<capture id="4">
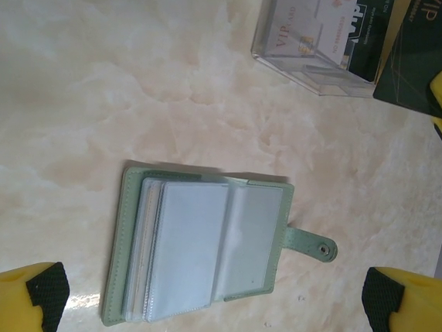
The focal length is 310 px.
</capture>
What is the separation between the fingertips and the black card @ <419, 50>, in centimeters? 21.4 centimeters
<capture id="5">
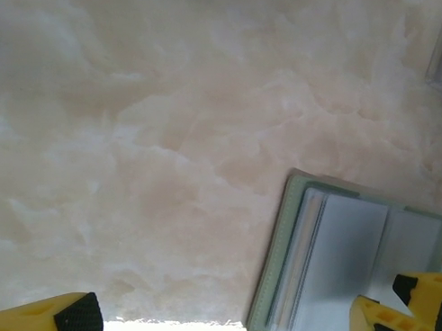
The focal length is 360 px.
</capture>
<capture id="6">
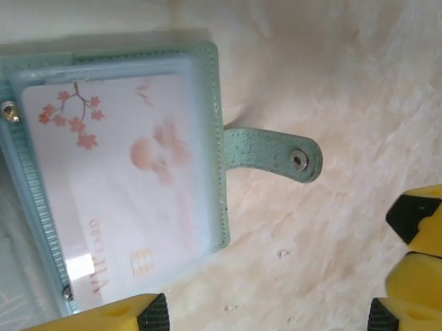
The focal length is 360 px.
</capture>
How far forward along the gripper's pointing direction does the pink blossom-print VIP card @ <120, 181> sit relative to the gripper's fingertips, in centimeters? 5.3 centimeters
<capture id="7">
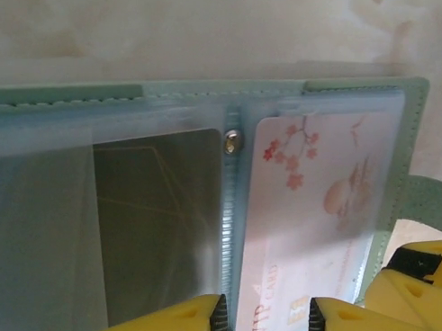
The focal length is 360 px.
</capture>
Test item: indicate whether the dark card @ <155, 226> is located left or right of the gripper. left
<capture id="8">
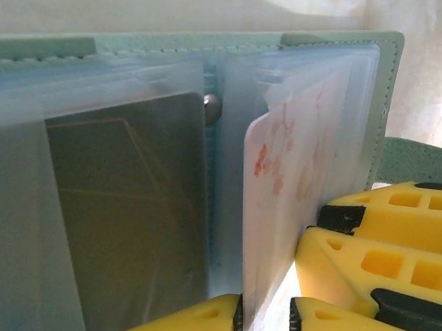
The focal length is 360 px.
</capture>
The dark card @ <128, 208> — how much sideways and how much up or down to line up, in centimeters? left by 2.9 centimeters, then up by 3.5 centimeters
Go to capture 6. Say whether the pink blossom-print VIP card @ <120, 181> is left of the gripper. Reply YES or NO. YES
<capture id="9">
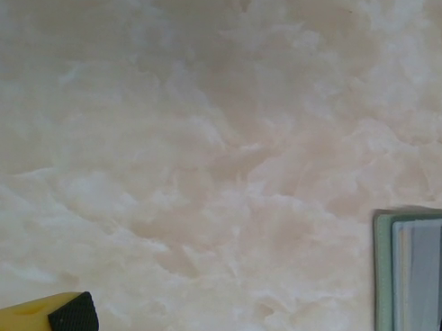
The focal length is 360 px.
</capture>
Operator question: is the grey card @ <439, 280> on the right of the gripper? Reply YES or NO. YES
